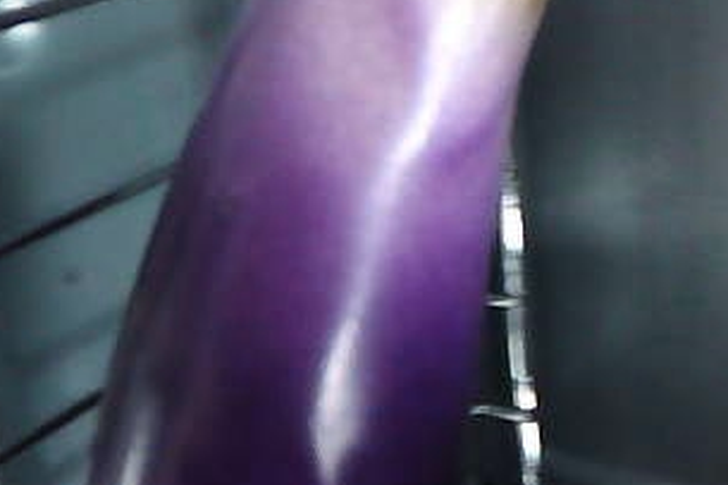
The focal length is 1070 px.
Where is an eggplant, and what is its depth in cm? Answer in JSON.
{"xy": [278, 457], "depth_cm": 9.6}
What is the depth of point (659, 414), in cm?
28.8
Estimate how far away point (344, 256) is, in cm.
9.8
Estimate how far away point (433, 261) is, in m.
0.101
